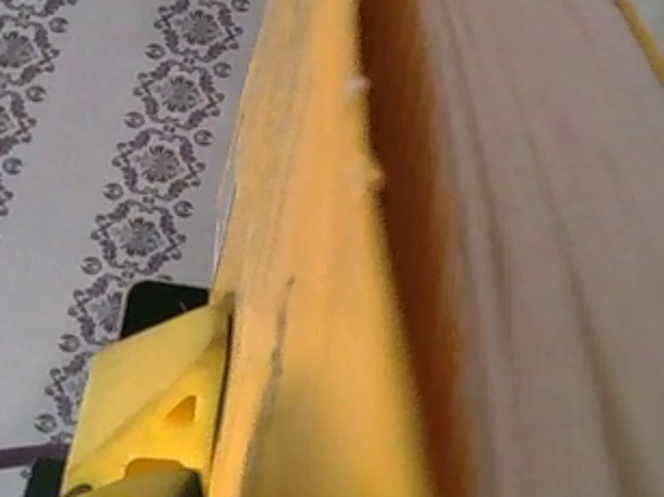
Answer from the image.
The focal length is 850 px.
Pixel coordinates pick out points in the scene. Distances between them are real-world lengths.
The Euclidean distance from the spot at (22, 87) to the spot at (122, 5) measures 4.1 inches.
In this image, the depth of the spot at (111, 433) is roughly 5.9 inches.
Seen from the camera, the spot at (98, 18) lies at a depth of 26.7 inches.
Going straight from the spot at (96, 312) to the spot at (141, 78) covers 7.4 inches.
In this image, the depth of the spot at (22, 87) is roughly 26.0 inches.
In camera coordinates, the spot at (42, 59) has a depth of 26.2 inches.
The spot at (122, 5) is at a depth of 26.9 inches.
